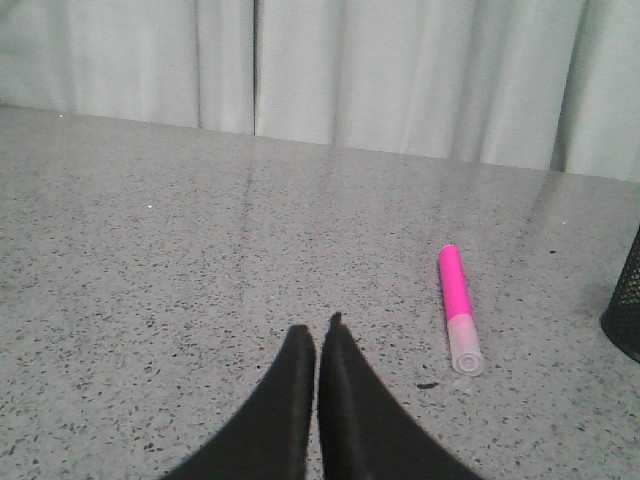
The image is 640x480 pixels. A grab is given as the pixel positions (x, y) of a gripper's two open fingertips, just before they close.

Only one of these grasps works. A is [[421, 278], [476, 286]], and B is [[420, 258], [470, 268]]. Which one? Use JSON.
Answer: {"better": "A", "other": "off_balance"}

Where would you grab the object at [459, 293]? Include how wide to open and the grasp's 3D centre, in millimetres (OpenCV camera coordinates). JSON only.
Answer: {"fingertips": [[424, 299], [483, 310]], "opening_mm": 36, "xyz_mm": [83, 53, 309]}

